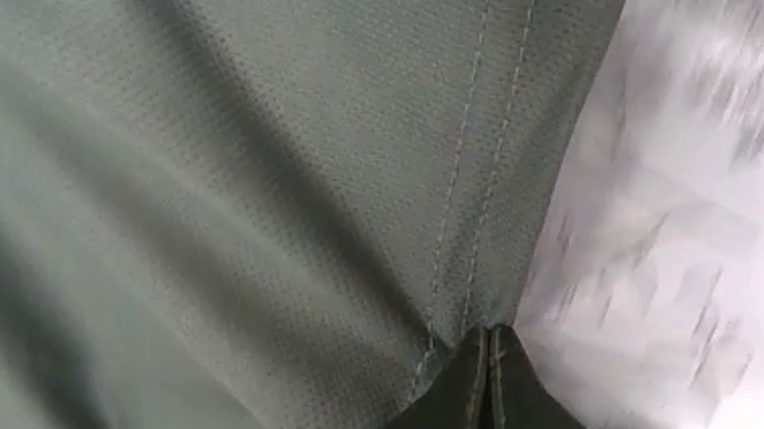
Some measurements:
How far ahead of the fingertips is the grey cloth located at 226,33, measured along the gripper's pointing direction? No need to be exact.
Around 0.03 m forward.
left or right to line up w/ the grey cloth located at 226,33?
Easy: left.
